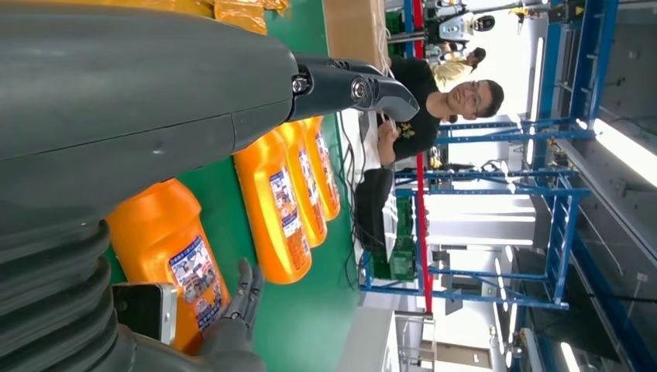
Q1. Report the depth value at point (117, 236).
A: 275 mm B: 145 mm
A1. A

